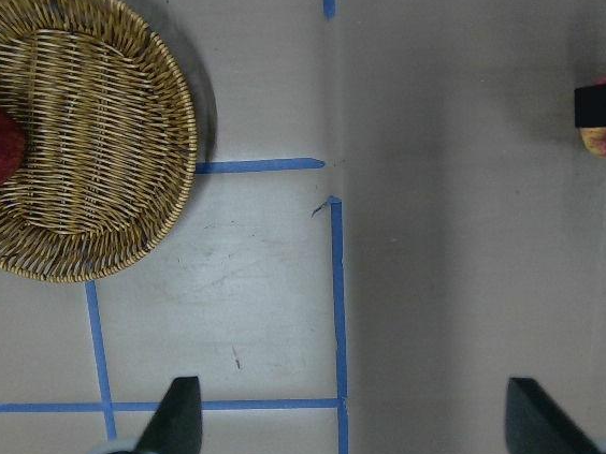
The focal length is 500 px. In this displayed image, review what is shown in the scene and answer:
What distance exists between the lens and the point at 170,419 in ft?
0.40

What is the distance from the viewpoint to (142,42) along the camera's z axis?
39.8cm

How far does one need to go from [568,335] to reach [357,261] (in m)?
0.21

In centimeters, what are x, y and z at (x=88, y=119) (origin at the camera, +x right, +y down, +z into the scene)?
(-18.7, -9.4, 43.4)

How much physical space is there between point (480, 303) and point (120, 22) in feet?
1.29

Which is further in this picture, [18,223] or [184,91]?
[18,223]

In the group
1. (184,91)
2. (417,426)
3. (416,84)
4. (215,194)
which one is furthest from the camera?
(417,426)

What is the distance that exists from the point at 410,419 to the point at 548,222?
0.23 meters

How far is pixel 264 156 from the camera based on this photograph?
441mm

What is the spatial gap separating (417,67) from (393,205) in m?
0.12

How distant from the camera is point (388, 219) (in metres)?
0.45

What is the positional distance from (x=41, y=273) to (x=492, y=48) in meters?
0.43

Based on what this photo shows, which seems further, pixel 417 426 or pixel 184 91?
pixel 417 426

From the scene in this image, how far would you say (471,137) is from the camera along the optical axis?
0.43 m

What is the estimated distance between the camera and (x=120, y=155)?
440 millimetres

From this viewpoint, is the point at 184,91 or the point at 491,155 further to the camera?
the point at 491,155

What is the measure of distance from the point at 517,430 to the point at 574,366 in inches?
15.60

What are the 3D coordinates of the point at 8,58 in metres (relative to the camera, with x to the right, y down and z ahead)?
(-0.253, -0.145, 0.424)

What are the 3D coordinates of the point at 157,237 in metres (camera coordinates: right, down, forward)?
(-0.123, 0.009, 0.421)

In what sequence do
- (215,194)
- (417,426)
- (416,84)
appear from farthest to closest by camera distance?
(417,426) > (215,194) > (416,84)

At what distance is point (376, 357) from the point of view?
0.48 m

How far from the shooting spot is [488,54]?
0.41 m

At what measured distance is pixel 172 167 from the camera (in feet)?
1.43
